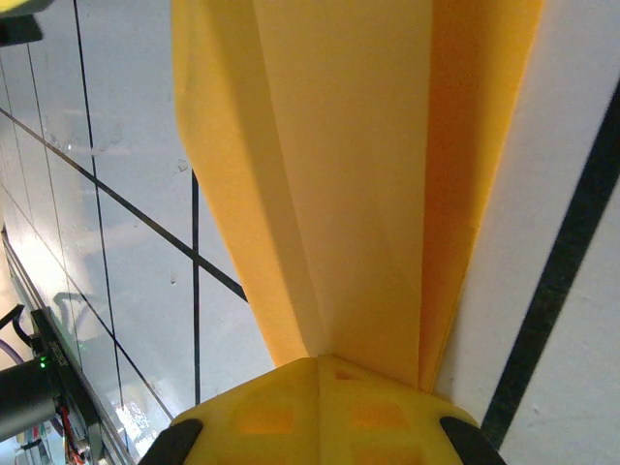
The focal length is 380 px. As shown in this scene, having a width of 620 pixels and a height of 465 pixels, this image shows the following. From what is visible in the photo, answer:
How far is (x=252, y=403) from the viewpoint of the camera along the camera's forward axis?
0.229 ft

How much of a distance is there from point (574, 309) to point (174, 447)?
61 mm

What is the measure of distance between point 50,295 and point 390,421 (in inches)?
16.03

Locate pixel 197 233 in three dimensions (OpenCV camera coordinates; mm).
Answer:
(-37, -1, 127)

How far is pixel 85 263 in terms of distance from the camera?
9.59 inches

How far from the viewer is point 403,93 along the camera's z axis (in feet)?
0.206

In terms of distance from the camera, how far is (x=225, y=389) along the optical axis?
5.41 inches

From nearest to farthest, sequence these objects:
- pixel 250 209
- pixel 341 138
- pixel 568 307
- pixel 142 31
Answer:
1. pixel 568 307
2. pixel 341 138
3. pixel 250 209
4. pixel 142 31

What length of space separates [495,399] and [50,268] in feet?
1.249

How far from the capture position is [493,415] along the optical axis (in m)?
0.065

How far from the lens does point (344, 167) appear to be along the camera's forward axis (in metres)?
0.075

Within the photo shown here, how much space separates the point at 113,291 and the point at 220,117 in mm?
153

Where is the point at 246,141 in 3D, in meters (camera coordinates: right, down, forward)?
(-0.016, -0.024, 0.095)

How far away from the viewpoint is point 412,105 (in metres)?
0.062

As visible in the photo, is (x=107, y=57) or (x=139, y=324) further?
(x=139, y=324)

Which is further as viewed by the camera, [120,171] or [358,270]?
[120,171]

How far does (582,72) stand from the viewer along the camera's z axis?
0.047 metres
